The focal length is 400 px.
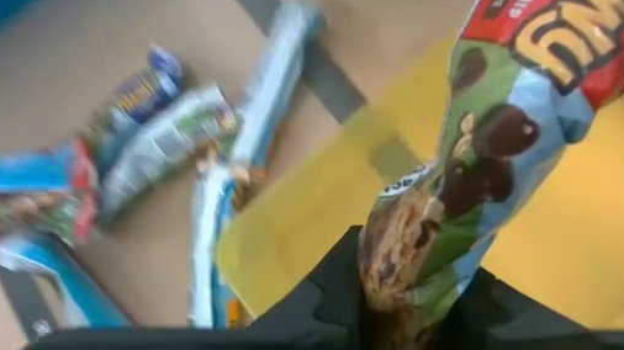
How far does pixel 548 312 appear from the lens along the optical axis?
0.058m

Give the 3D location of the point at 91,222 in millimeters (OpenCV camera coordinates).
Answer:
(-142, 31, 268)

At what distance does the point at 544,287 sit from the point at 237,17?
11.54 inches

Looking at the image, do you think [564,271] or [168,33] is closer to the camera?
[564,271]

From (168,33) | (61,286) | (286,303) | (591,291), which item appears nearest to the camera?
(286,303)

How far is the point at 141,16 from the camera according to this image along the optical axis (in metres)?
0.341

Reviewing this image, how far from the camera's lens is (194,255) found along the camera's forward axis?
26.8cm

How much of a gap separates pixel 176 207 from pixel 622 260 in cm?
29.4

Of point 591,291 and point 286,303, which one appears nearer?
point 286,303

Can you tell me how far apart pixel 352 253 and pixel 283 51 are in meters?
0.219

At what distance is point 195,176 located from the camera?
29.9cm

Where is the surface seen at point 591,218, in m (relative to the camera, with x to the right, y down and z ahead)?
(0.173, 0.027, 0.230)

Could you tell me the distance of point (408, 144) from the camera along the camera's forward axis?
26.5 cm

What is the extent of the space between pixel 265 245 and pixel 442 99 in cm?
15.8

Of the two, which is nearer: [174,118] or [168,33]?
[174,118]

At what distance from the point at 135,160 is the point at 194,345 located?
273 mm

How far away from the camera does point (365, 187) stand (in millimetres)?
266

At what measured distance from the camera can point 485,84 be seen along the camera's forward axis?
5.8 cm

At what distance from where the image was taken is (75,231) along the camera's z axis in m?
0.266

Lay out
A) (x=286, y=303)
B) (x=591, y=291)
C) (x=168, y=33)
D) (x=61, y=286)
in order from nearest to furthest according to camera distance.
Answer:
(x=286, y=303), (x=591, y=291), (x=61, y=286), (x=168, y=33)

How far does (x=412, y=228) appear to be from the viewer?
63 millimetres

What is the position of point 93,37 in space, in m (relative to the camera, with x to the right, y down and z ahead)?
(-0.182, -0.115, 0.346)

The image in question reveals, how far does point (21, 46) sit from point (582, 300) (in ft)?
1.543
